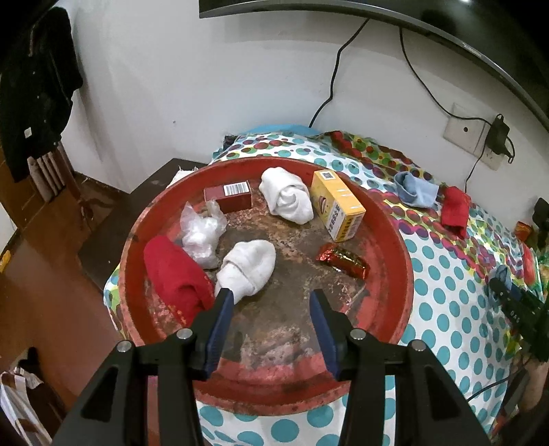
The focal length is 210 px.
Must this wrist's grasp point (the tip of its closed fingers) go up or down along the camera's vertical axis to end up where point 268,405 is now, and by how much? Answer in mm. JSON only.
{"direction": "down", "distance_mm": 88}

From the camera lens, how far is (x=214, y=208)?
0.26 metres

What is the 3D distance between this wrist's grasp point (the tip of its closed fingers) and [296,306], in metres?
0.09

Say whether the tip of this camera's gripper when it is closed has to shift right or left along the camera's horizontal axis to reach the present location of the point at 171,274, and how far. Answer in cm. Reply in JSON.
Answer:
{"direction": "left", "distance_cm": 8.1}

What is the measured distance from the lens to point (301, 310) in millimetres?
203

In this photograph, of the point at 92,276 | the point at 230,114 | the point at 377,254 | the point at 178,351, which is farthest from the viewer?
the point at 230,114

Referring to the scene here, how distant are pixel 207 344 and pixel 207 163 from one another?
66.7cm

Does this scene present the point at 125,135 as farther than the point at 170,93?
Yes

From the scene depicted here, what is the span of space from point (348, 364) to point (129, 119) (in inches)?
39.71

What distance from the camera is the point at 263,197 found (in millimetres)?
312

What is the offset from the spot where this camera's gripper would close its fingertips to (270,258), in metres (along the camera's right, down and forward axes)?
(0.001, -0.013, 0.076)

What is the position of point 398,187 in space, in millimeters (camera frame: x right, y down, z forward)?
(233, -89, 326)

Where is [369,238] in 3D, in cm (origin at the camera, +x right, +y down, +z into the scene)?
(13.4, 0.4, 26.5)

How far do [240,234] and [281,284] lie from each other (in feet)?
0.28

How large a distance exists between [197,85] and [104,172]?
3.939 ft

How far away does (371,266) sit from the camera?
0.24 meters

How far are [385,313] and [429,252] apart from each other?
0.14m

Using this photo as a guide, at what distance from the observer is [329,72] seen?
1.045 ft

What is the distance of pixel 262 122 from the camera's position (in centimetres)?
47.0

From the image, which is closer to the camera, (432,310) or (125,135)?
(432,310)

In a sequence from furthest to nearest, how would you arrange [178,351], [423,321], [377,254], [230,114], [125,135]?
[125,135], [230,114], [377,254], [423,321], [178,351]

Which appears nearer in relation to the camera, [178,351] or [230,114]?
[178,351]

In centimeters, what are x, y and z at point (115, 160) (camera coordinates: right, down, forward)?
(-90.8, -44.5, 92.5)

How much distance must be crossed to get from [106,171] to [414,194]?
5.398ft

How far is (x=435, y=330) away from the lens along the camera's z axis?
6.93 inches

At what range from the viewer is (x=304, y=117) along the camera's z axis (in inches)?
16.43

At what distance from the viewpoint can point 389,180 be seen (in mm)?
361
